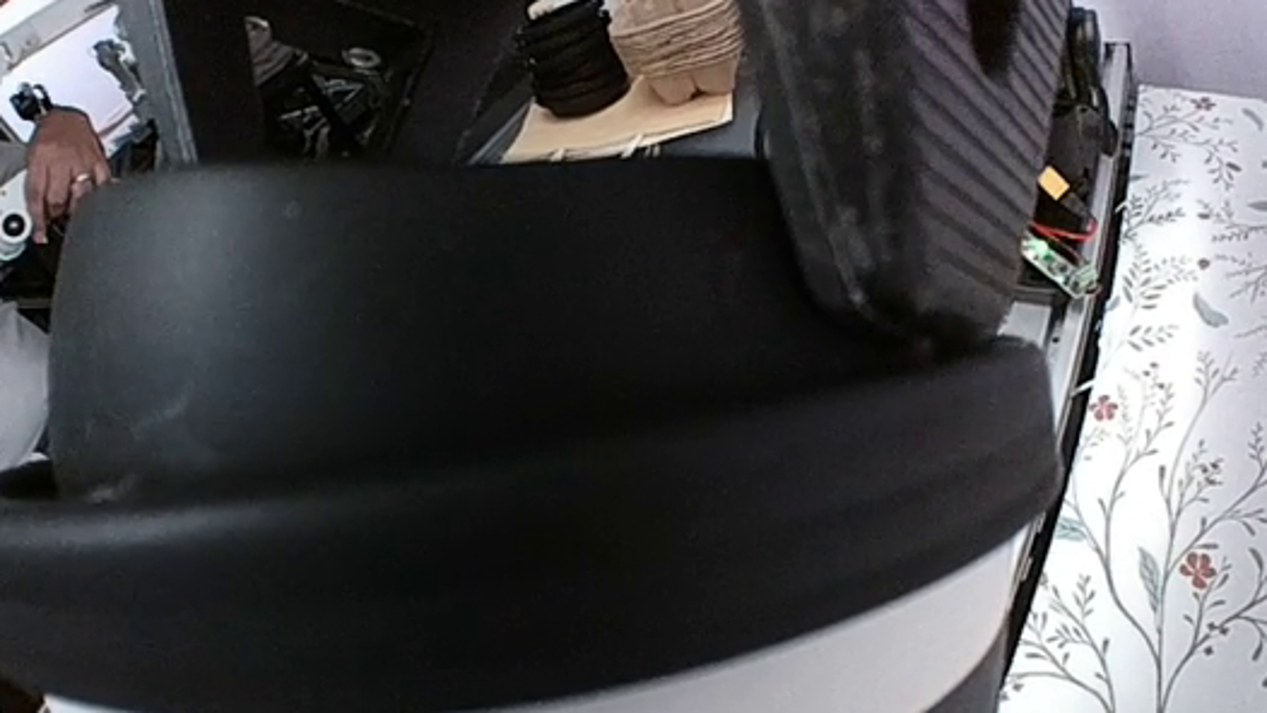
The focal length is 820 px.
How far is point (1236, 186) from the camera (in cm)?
36.4
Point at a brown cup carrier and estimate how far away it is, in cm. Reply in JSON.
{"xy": [675, 30], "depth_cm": 57.6}
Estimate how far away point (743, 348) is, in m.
0.044
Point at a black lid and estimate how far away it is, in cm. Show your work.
Location: (451, 439)
Edges: (500, 169), (507, 703)
Size in pixels = sqrt((507 - 500)**2 + (703 - 169)**2) = 534 px
Actual size ~ 2.8 cm
Depth = focal length * actual size / size in pixels = 820 * 2.8 / 534 = 4.3 cm
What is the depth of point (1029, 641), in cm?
28.6
